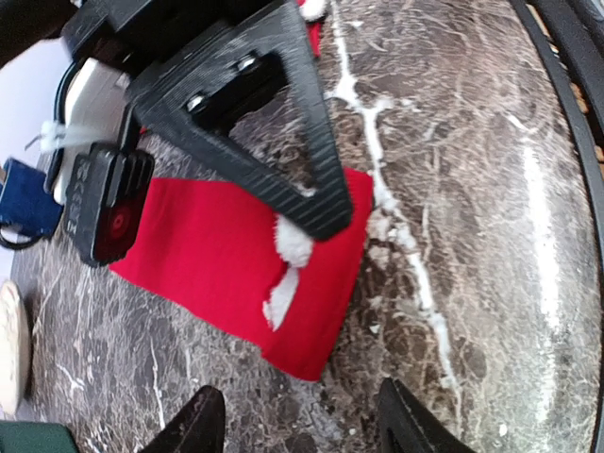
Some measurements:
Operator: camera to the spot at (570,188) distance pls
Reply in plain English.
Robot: The spot at (570,188) sits about 10.2cm away.
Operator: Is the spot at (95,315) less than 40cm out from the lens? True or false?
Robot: true
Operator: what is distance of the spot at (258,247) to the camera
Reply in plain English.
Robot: The depth is 16.7cm.
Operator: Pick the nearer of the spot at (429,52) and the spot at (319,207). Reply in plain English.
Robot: That would be the spot at (319,207).
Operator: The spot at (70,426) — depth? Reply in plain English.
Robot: About 22.2cm from the camera.
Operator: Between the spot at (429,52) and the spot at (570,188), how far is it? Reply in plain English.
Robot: Straight line: 10.4cm.
